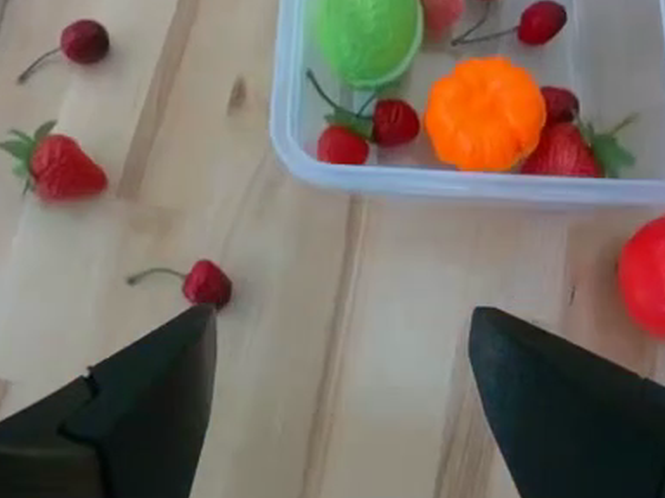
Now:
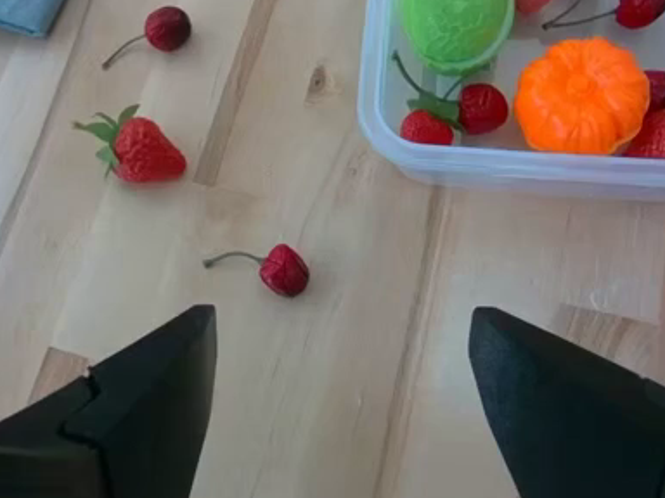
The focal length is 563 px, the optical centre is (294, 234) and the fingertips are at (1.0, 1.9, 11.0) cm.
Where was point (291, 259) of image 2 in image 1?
[214, 274]
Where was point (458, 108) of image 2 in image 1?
[372, 123]
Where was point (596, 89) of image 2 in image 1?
[497, 106]
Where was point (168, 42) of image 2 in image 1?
[86, 56]
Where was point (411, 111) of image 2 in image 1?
[327, 126]
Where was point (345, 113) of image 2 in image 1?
[263, 130]
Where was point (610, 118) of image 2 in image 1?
[510, 134]
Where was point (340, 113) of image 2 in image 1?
[260, 128]
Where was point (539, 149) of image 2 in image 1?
[447, 163]
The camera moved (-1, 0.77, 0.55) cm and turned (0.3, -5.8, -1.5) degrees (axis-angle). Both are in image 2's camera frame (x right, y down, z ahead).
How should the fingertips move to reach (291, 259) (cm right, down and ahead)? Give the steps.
Match in image 1: (214, 274)
Lens distortion: small
With the camera's turn undone = (214, 274) rotated by (-0.3, 5.8, 1.5) degrees = (270, 275)
Parallax in x = 270 - 291 = -21 px
Pixels from centre = 270 - 294 = -24 px
Depth = (focal length * move right - pixels from centre * move ahead) / parallax = (563 * (-1) - (-24) * 0.55) / (-21) = (-563 - (-13.2)) / (-21) = -549.8 / (-21) = 26.2 cm
Right of the camera = (x - centre x) * depth / focal length = (291 - 294) * 26.2 / 563 = -0.1 cm
Down from the camera = (y - centre y) * depth / focal length = (259 - 234) * 26.2 / 563 = 1.2 cm
Offset = (right, down, depth) - fingertips = (-0.1, 1.2, 26.2) - (1.0, 1.9, 11.0) = (-1.1, -0.7, 15.2) cm
Would the fingertips close on that exact spot? no
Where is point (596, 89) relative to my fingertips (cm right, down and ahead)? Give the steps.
Match in image 1: (497, 106)
Lens distortion: small, but the shift is too small to rely on once the turn is undone
Depth by eye: about 22.8 cm
Right of the camera: about 12.4 cm
Down from the camera: about -6.0 cm
Offset = (right, down, depth) - fingertips = (12.4, -6.0, 22.8) - (1.0, 1.9, 11.0) = (11.4, -7.9, 11.8) cm
Would the fingertips close on that exact spot? no
